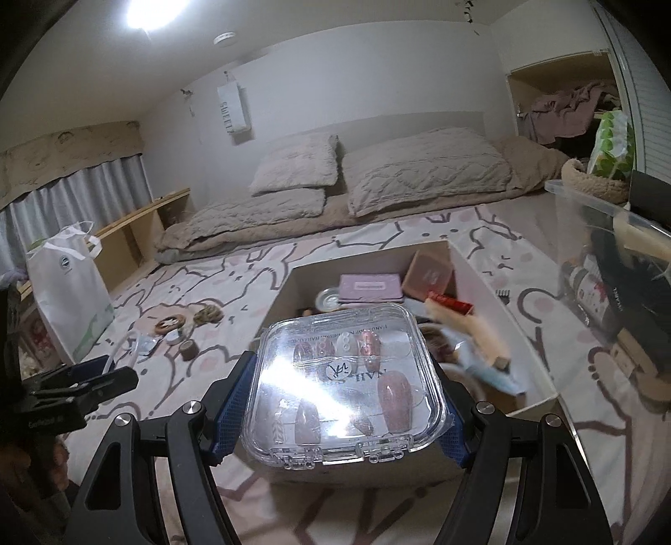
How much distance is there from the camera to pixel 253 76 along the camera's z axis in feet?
3.168

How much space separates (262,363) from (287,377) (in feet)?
0.044

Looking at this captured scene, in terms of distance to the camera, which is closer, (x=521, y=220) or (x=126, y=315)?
(x=521, y=220)

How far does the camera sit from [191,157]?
120.8 cm

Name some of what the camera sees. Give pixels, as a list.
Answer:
- clear storage bin (608,260)
- white paper bag (69,289)

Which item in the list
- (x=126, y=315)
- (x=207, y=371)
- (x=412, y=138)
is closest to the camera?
(x=207, y=371)

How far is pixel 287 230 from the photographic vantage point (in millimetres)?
945

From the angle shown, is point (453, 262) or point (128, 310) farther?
point (128, 310)

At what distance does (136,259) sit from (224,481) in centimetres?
141.6

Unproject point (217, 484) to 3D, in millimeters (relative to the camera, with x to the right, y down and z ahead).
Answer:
(-139, 226, 211)

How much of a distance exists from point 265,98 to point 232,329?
47.52 inches

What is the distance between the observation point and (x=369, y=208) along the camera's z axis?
88.9 cm

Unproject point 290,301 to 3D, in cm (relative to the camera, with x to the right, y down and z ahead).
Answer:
(-7.1, 2.0, 38.6)

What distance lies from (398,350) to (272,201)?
101.8cm

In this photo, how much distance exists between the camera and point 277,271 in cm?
68.3

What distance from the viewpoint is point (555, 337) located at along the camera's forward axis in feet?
0.893

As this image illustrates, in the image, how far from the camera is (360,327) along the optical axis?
0.118m

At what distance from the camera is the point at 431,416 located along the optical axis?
7.7cm
